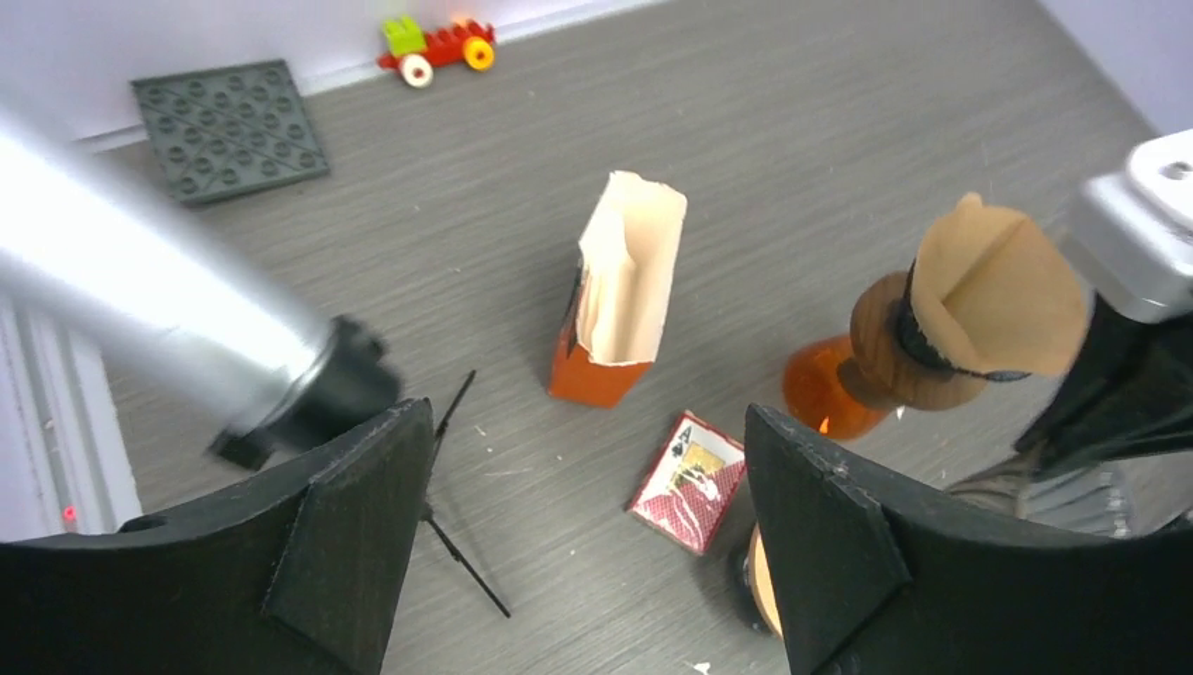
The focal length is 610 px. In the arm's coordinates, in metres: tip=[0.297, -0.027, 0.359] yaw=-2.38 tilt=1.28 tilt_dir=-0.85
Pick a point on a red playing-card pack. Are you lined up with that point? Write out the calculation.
Red playing-card pack: pixel (694, 481)
Going straight down, the gripper lands at: (542, 539)
Gap right in the picture: about 0.116 m
Gap up in the picture: about 0.042 m
Picture right, in the arm's axes = (cos(yaw), sin(yaw)) = (cos(-2.38), sin(-2.38)) = (-0.724, -0.690)
Picture up, in the arm's axes = (-sin(yaw), cos(yaw)) = (0.690, -0.724)
Move = gap right * picture right + gap up * picture up = 0.116 * (-0.724, -0.690) + 0.042 * (0.690, -0.724) = (-0.055, -0.110) m
New position = tip + move = (0.297, -0.027) + (-0.055, -0.110) = (0.242, -0.137) m
Length of the move = sqrt((-0.055)^2 + (-0.110)^2) = 0.123 m
Lined up (within 0.02 m)? 0.123 >= 0.02, so no
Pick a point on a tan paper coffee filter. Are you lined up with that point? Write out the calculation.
Tan paper coffee filter: pixel (991, 288)
Going straight down, the gripper lands at: (542, 539)
Gap right in the picture: about 0.269 m
Gap up in the picture: about 0.134 m
Picture right, in the arm's axes = (cos(yaw), sin(yaw)) = (cos(-2.38), sin(-2.38)) = (-0.724, -0.690)
Picture up, in the arm's axes = (-sin(yaw), cos(yaw)) = (0.690, -0.724)
Move = gap right * picture right + gap up * picture up = 0.269 * (-0.724, -0.690) + 0.134 * (0.690, -0.724) = (-0.102, -0.283) m
New position = tip + move = (0.297, -0.027) + (-0.102, -0.283) = (0.195, -0.310) m
Length of the move = sqrt((-0.102)^2 + (-0.283)^2) = 0.301 m
Lined up (within 0.02 m)? 0.301 >= 0.02, so no
